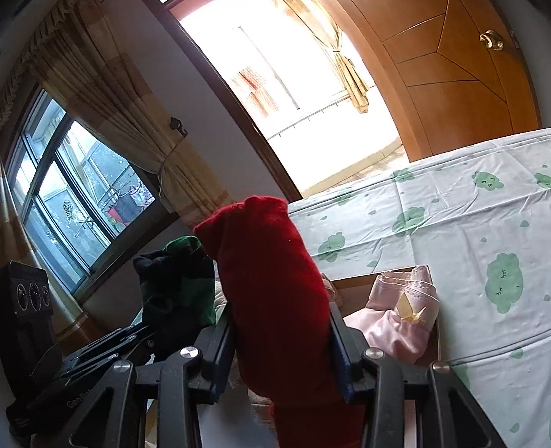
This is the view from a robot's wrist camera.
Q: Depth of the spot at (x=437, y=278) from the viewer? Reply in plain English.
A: The z-distance from the camera to the spot at (x=437, y=278) is 18.8 centimeters.
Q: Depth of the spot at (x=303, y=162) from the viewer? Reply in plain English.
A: The z-distance from the camera to the spot at (x=303, y=162) is 267.7 centimeters.
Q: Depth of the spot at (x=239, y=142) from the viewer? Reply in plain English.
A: The z-distance from the camera to the spot at (x=239, y=142) is 106.7 centimeters.
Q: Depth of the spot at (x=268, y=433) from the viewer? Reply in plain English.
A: The z-distance from the camera to the spot at (x=268, y=433) is 14.5 centimeters.
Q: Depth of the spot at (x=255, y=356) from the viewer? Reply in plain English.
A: The z-distance from the camera to the spot at (x=255, y=356) is 8.8 centimeters.
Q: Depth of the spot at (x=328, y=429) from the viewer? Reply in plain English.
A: The z-distance from the camera to the spot at (x=328, y=429) is 6.9 centimeters.
